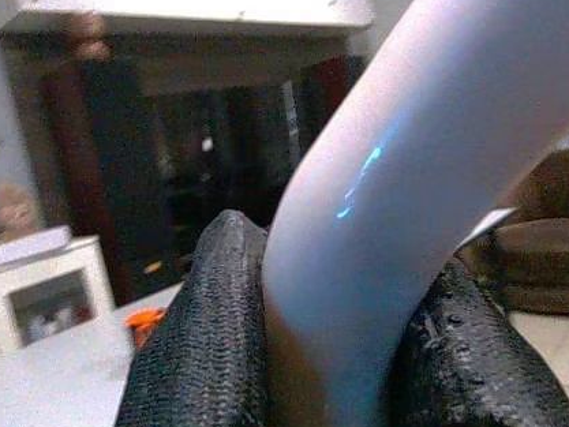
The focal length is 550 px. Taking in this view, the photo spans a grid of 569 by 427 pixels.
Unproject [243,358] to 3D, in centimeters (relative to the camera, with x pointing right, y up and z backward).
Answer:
(-0.5, -1.6, -6.2)

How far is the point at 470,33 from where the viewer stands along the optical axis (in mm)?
62

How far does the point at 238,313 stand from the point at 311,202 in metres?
0.02

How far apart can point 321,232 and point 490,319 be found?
23 mm

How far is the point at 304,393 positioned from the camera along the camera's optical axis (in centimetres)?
7.5

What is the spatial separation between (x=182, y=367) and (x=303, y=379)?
0.067ft

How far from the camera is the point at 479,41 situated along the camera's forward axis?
0.06 metres

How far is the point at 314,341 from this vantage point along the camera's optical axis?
2.82 inches

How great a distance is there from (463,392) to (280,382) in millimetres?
26

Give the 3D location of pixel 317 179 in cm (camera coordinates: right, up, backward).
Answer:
(0.4, 0.4, -7.1)

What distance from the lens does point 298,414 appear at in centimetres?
7.7

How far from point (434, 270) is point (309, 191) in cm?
1.9

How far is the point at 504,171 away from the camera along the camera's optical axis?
67 millimetres

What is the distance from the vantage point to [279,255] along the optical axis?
73 mm

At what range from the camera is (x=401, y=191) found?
65mm

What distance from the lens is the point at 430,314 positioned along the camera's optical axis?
0.07 metres

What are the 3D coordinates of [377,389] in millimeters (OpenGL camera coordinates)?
(12, -23, -73)
